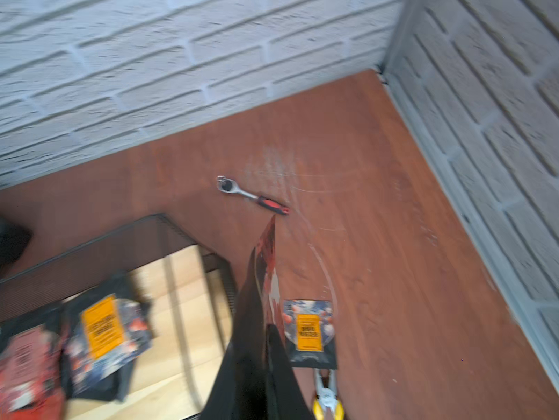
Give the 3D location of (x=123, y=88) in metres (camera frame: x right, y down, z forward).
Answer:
(-0.304, -0.219, 0.429)

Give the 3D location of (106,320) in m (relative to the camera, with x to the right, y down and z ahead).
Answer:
(-0.183, 0.109, 0.233)

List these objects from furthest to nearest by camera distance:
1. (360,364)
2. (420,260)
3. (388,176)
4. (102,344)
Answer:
(388,176)
(420,260)
(360,364)
(102,344)

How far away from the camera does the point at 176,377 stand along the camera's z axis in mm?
228

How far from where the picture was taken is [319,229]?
0.438 m

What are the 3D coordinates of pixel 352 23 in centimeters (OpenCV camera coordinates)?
(13.8, -33.3, 46.4)

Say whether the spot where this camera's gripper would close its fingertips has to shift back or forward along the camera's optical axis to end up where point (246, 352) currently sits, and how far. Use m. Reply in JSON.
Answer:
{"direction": "back", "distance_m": 0.031}

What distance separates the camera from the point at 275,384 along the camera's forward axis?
2.47 inches

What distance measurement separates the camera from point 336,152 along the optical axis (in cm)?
48.9

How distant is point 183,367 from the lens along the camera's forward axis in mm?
230

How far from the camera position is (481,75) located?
39.0 cm

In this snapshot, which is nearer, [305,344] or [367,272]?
[305,344]

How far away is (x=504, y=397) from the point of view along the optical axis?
360 mm

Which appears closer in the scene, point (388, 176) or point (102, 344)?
point (102, 344)

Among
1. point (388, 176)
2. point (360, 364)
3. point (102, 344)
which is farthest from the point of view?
point (388, 176)

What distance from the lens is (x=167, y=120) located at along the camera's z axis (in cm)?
51.7

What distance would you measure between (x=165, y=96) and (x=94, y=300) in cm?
38.7

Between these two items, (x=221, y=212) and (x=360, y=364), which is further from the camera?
(x=221, y=212)

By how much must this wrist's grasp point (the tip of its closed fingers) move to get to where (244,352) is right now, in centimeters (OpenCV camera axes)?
(-0.2, -1.3, -3.0)

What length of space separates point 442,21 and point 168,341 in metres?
0.611

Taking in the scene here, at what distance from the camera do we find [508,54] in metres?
0.350

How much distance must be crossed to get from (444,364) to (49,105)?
2.603 ft

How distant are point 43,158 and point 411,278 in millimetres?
801

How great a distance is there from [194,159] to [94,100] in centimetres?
21.4

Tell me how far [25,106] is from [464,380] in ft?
2.791

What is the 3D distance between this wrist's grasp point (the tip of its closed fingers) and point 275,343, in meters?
0.024

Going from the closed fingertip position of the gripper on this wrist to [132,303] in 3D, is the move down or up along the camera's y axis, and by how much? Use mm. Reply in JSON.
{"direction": "down", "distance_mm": 45}
